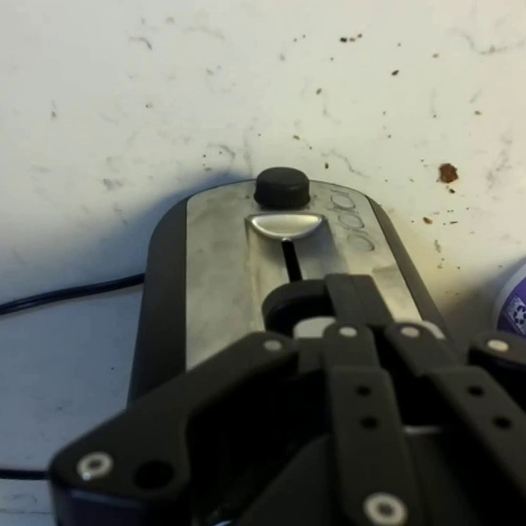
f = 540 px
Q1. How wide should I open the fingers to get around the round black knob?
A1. 1.1 inches

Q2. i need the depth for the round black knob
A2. 10.6 inches

